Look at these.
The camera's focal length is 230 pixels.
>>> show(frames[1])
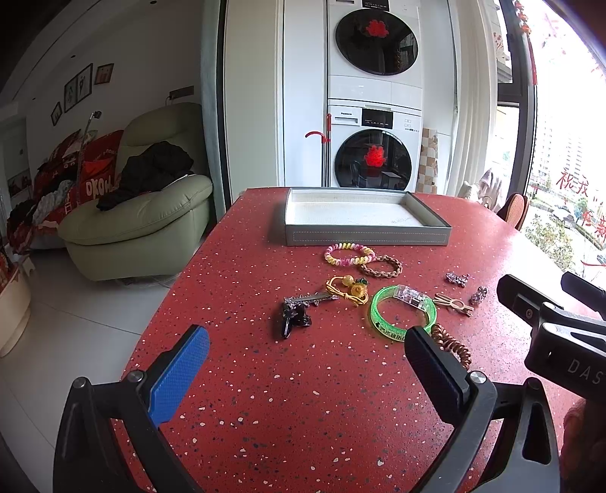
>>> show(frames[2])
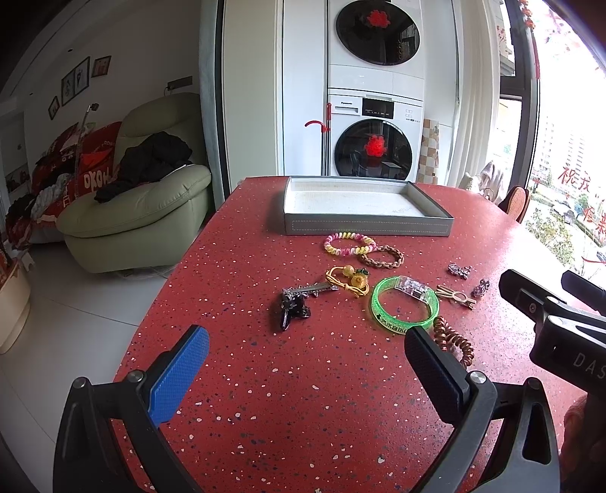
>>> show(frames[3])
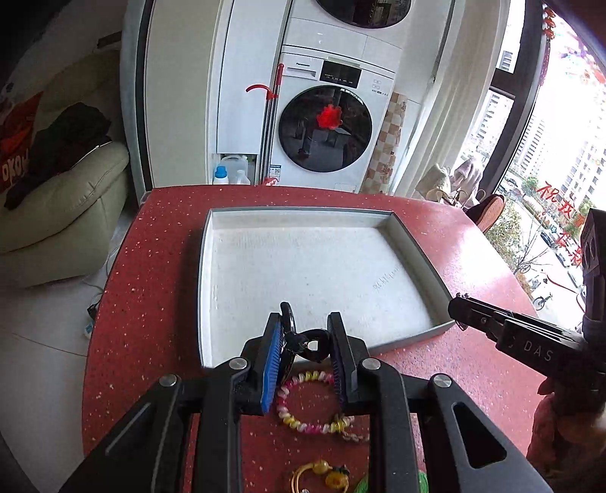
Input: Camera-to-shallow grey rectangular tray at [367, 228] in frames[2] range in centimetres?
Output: 34.8cm.
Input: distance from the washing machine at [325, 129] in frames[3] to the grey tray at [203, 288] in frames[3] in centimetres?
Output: 111.9cm.
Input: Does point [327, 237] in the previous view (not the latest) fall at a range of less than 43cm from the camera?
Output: Yep.
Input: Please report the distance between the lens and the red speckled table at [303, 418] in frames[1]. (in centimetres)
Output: 14.9cm.
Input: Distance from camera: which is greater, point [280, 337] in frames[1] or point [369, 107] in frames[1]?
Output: Point [369, 107] in frames[1].
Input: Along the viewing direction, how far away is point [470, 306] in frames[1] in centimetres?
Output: 24.0cm.
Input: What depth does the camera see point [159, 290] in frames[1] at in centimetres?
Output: 106.7cm.
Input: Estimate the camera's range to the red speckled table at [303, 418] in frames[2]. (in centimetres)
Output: 14.4cm.
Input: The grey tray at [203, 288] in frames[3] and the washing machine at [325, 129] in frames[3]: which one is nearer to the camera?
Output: The grey tray.
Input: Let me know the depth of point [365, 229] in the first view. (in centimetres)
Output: 34.7cm.
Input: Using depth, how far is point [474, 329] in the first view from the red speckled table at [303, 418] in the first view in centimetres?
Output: 20.9cm.
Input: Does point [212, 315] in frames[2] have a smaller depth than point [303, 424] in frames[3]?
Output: Nope.
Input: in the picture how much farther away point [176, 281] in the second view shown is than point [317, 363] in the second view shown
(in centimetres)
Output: 8.5cm.
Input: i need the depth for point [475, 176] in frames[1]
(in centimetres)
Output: 102.3cm.
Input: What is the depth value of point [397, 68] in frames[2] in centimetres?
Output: 93.6cm.
